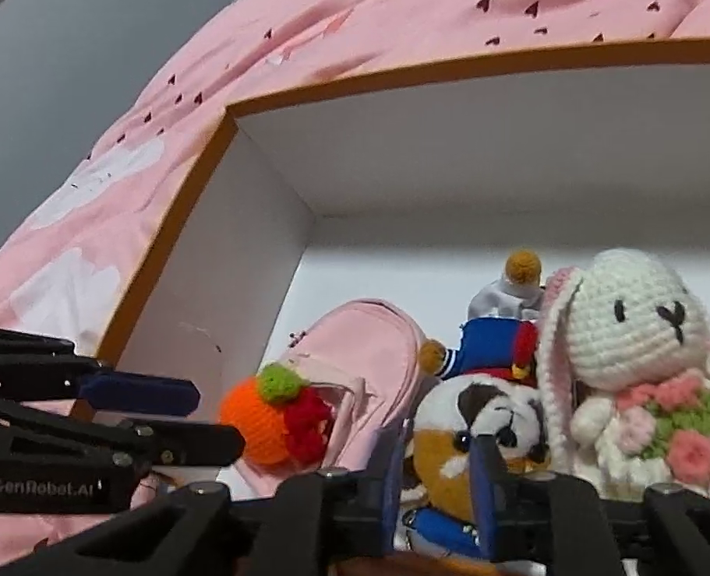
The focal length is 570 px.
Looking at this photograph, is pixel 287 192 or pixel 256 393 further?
pixel 287 192

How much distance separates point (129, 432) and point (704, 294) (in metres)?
0.26

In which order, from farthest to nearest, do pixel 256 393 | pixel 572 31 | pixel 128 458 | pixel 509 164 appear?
pixel 572 31 → pixel 509 164 → pixel 256 393 → pixel 128 458

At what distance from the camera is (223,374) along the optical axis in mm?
343

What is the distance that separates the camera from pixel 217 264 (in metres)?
0.34

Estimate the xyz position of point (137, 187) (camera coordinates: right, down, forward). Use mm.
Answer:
(-211, -97, 530)

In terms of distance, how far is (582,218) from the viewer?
1.019 ft

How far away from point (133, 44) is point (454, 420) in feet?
5.39

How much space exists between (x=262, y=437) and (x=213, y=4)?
1.80m

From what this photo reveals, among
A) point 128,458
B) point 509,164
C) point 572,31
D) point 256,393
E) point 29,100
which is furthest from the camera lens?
point 29,100

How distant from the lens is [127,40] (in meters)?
1.48

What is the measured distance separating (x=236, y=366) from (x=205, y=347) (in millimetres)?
29

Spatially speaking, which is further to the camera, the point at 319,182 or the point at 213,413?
the point at 319,182

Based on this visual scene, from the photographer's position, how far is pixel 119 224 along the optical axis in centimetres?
46.9

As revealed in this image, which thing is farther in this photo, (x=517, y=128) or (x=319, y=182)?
(x=319, y=182)

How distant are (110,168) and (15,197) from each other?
883mm

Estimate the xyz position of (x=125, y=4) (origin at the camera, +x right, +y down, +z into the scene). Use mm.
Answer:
(-689, -814, 1454)

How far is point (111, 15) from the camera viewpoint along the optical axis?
4.688 ft

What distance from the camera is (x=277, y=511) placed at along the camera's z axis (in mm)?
82

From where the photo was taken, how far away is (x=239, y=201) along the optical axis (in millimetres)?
355

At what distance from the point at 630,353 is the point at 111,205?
484 millimetres

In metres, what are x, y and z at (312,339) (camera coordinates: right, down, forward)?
(-0.024, 0.028, 0.319)

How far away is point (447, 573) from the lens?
139 mm
